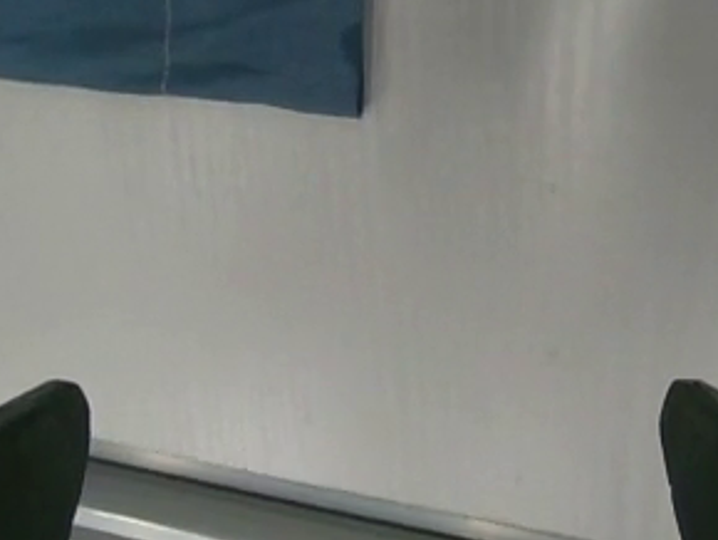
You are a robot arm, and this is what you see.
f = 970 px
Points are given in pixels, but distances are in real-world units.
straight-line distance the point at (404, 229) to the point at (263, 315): 0.052 metres
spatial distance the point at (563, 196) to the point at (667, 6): 0.048 metres
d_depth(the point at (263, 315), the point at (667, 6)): 0.074 metres
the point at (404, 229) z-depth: 0.237 metres
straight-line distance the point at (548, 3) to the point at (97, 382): 0.179 metres
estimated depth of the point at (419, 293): 0.244 metres
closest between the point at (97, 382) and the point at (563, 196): the point at (563, 196)
